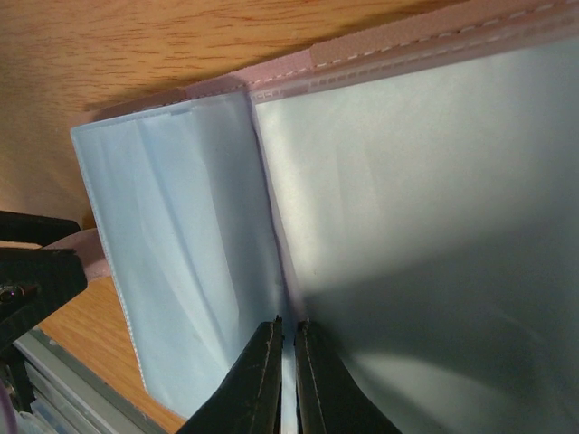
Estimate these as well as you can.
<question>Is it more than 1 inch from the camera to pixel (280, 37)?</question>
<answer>Yes.</answer>
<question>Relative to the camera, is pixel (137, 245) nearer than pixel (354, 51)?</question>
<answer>No.</answer>
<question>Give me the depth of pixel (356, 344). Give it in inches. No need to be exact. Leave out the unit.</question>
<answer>3</answer>
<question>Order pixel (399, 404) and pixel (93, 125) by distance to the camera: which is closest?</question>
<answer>pixel (399, 404)</answer>
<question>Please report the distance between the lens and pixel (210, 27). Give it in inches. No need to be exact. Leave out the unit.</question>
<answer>3</answer>
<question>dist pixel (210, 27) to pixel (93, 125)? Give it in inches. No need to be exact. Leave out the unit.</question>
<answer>2</answer>
